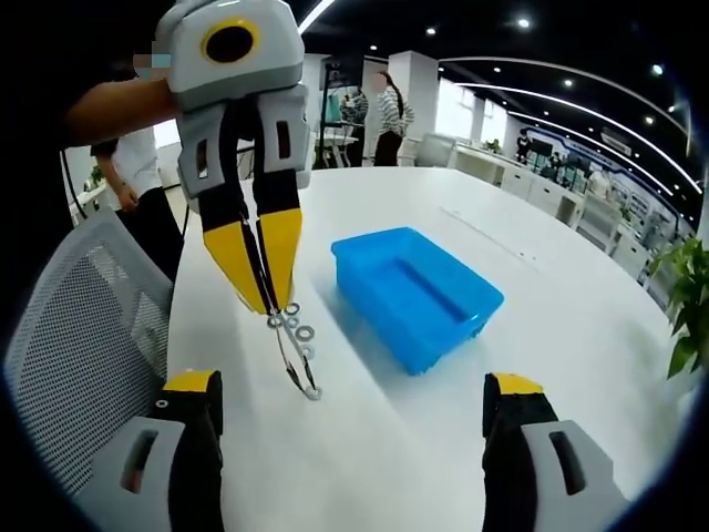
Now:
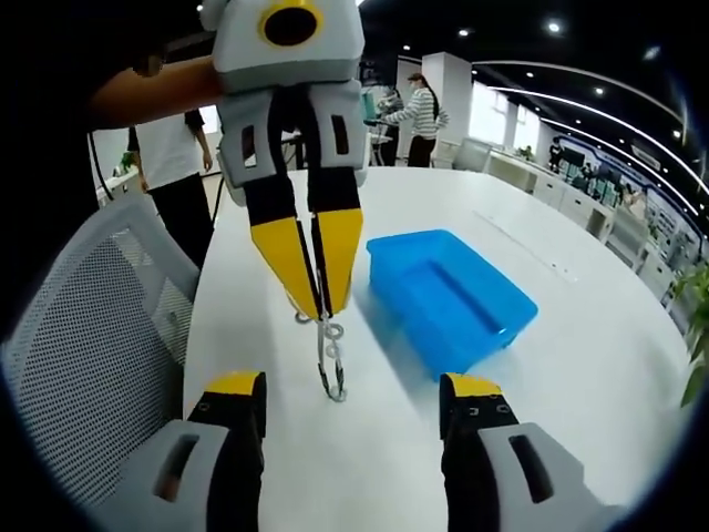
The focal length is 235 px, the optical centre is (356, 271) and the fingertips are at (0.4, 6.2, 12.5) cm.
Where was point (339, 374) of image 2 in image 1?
[309, 373]
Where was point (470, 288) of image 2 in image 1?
[436, 282]
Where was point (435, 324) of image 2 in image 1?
[400, 318]
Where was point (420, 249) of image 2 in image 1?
[385, 248]
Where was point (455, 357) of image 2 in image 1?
[423, 349]
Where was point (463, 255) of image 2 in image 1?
[428, 251]
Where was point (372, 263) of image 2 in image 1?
[338, 265]
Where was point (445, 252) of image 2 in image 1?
[410, 249]
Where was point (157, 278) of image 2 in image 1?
[133, 293]
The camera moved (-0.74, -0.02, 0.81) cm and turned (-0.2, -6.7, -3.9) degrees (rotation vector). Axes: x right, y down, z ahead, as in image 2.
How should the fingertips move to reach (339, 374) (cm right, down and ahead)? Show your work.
Match in image 1: (309, 373)
Lens distortion: small
Without the rotation = (309, 373) rotated by (0.2, 6.7, 3.9) degrees = (330, 368)
Disparity in x = 330 - 339 = -9 px, too small to triangulate
Estimated depth ≈ 16.8 cm
Right of the camera ≈ -1.3 cm
Down from the camera ≈ 7.9 cm
From the fingertips = (right, down, depth) - fingertips = (-1.3, 7.9, 16.8) - (0.4, 6.2, 12.5) = (-1.7, 1.7, 4.3) cm
Between the fingers? no
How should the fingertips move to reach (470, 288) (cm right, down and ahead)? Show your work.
Match in image 1: (436, 282)
Lens distortion: small
Without the rotation = (436, 282) rotated by (0.2, 6.7, 3.9) degrees = (467, 288)
Disparity in x = 467 - 470 = -3 px, too small to triangulate
Estimated depth ≈ 26.5 cm
Right of the camera ≈ 14.1 cm
Down from the camera ≈ 2.1 cm
From the fingertips = (right, down, depth) - fingertips = (14.1, 2.1, 26.5) - (0.4, 6.2, 12.5) = (13.7, -4.1, 14.0) cm
Between the fingers? no
